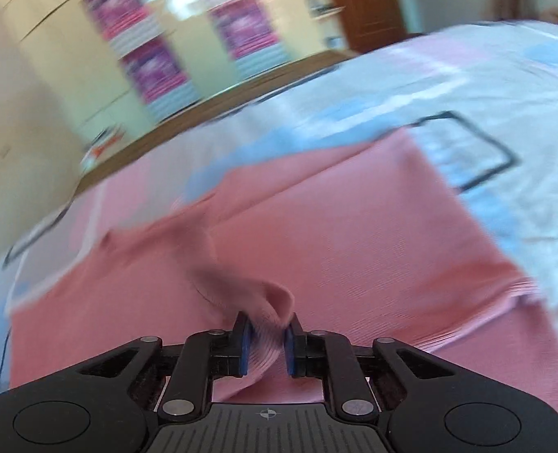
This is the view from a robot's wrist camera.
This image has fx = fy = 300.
- In the actual world, the point at (54, 283) is how far from the point at (309, 303)?
Options: 0.159 meters | 0.076 meters | 0.332 meters | 0.693 meters
- 0.332 meters
- For this photo, is the point at (474, 182) or the point at (178, 87) closer to the camera?
Options: the point at (178, 87) | the point at (474, 182)
- the point at (474, 182)
- Tell me the distance from the viewpoint to the point at (309, 303).
Options: 0.174 meters | 0.262 meters | 0.393 meters | 0.116 meters
- 0.174 meters
- How far away from the viewer does the point at (54, 283) sit?
Options: 0.638 meters | 0.441 meters | 0.305 meters
- 0.305 meters
- Range to the point at (59, 109)?
Options: 1.184 meters | 2.752 meters | 1.805 meters
- 1.805 meters
- The point at (79, 183) is it farther from camera than the point at (56, 318)?
Options: No | Yes
- Yes
